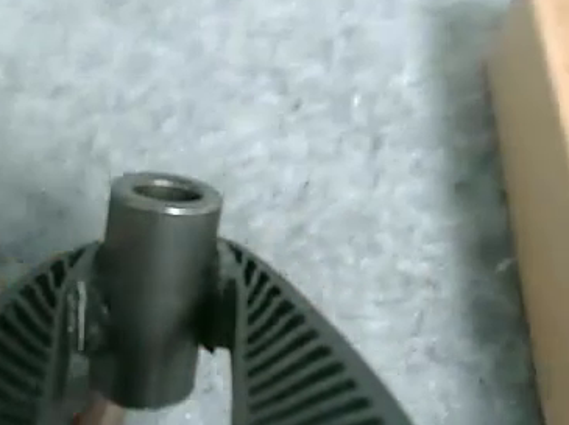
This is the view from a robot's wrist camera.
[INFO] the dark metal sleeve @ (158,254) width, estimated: 1.9 centimetres.
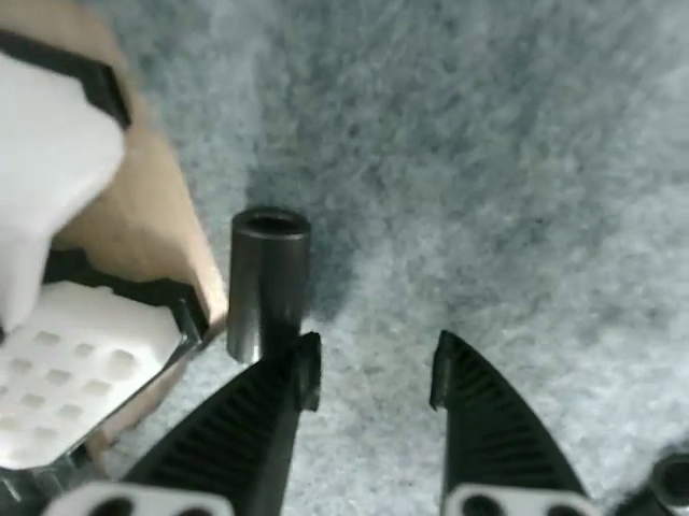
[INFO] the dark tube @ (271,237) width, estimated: 1.7 centimetres.
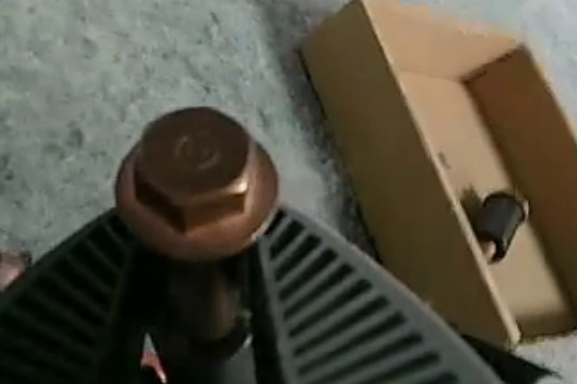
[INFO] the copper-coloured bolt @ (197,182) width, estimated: 2.0 centimetres.
